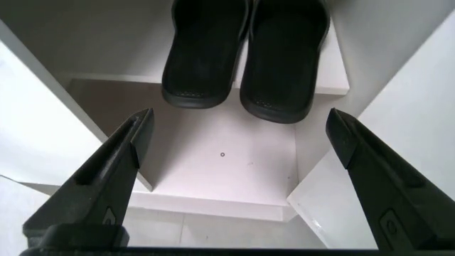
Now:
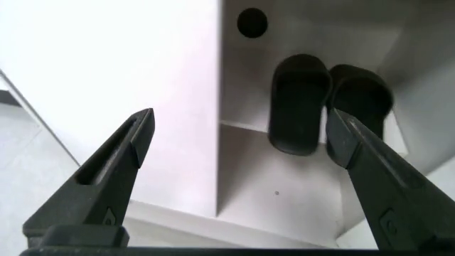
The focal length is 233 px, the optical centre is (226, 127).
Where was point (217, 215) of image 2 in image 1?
[152, 189]
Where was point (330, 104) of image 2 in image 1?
[248, 34]
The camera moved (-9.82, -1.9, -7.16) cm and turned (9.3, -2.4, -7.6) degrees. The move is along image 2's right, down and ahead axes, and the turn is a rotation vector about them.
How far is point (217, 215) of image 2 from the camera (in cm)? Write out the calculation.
Same point in image 1: (152, 189)
Lens distortion: small
Without the rotation = (152, 189) rotated by (-9.3, 2.4, 7.6) degrees = (148, 220)
Shift in x = 148 - 217 = -69 px
Pixels from centre = 148 - 226 = -78 px
Depth = (focal length × move right - pixels from centre × move ahead) / shift = (233 × (-9.82) - (-78) × (-7.16)) / (-69) = (-2288.06 - 558.48) / (-69) = -2846.54 / (-69) = 41.3 cm
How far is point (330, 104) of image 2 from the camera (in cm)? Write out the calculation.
Same point in image 1: (248, 34)
Lens distortion: small
Without the rotation = (248, 34) rotated by (-9.3, 2.4, 7.6) degrees = (266, 79)
Shift in x = 266 - 330 = -64 px
Pixels from centre = 266 - 226 = 40 px
Depth = (focal length × move right - pixels from centre × move ahead) / shift = (233 × (-9.82) - 40 × (-7.16)) / (-64) = (-2288.06 - (-286.4)) / (-64) = -2001.66 / (-64) = 31.3 cm
